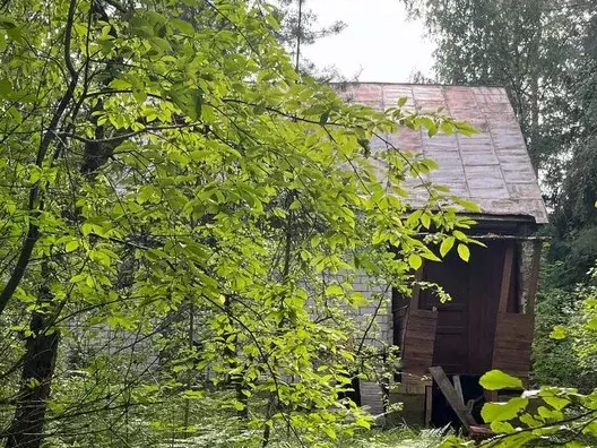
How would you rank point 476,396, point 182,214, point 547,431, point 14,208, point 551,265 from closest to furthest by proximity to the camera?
point 547,431 < point 14,208 < point 182,214 < point 476,396 < point 551,265

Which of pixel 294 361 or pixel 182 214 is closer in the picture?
pixel 182 214

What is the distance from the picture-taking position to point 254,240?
379 cm

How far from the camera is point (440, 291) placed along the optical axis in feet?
23.2

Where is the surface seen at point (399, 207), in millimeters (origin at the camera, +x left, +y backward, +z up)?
(-391, -2817, 61)

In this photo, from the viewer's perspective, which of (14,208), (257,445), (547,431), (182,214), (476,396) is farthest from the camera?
(476,396)

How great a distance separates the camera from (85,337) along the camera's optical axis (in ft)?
13.9

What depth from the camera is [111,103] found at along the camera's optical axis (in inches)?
123

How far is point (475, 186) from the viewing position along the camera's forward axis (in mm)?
11617

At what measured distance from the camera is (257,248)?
365 cm

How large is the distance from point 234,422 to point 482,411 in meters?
4.12

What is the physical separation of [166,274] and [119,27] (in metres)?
0.91

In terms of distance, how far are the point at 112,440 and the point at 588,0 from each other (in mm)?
19818

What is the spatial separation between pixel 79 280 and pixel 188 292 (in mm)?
579

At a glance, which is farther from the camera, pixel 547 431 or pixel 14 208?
pixel 14 208

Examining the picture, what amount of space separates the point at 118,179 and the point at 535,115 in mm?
20983

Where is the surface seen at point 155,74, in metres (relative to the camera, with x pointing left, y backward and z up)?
(0.47, -2.45, 0.49)

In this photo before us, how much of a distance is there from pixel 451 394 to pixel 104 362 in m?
8.51

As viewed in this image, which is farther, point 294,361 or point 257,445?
point 257,445

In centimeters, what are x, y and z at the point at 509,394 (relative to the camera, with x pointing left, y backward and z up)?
(-317, -1078, -256)

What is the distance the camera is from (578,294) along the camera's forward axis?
580 inches

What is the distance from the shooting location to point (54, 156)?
9.32 ft

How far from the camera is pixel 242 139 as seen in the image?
2600 millimetres
